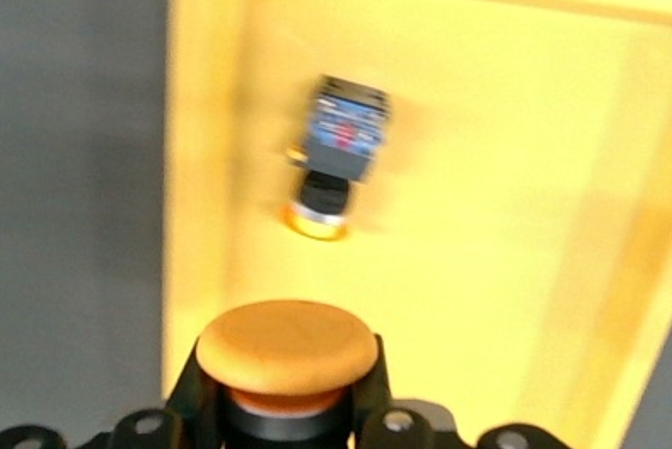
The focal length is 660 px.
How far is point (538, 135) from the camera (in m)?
0.33
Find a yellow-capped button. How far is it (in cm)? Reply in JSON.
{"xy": [283, 373], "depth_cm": 12.5}
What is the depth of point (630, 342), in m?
0.35
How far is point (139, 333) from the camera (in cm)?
40.1
